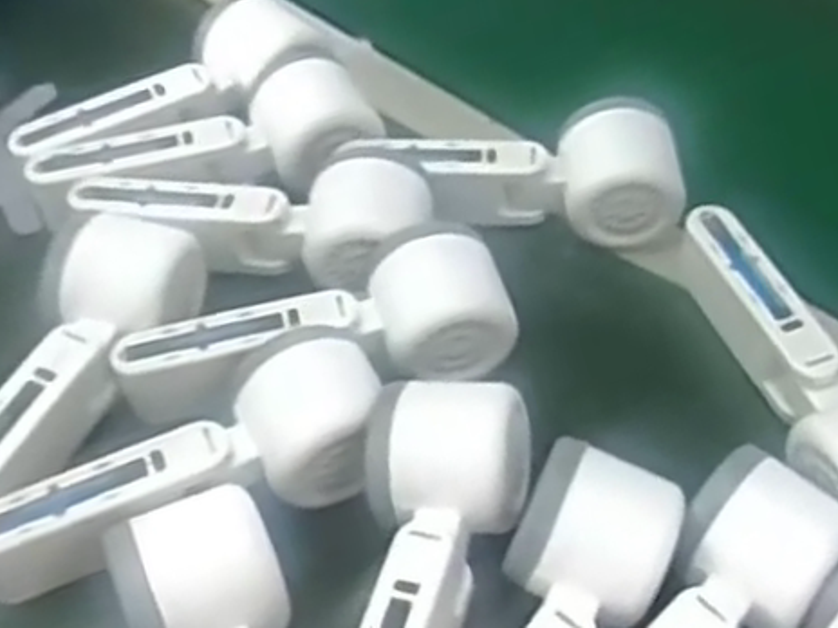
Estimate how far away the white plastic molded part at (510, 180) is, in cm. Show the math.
Edges: (336, 152), (645, 104)
True size ~ 15.4 cm
Size in pixels = sqrt((645 - 336)**2 + (152 - 104)**2) = 313 px
Focal length ~ 1190 px
Depth = focal length * true size / size in pixels = 1190 * 15.4 / 313 = 58.5 cm
